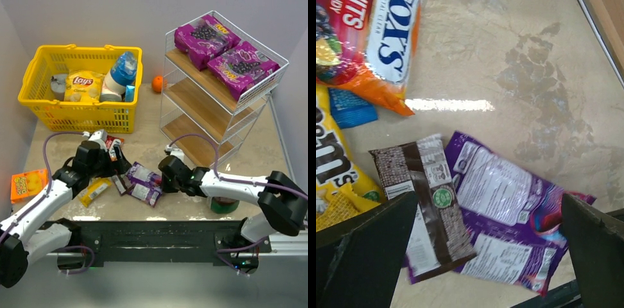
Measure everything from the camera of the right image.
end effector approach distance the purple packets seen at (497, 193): 0.05 metres
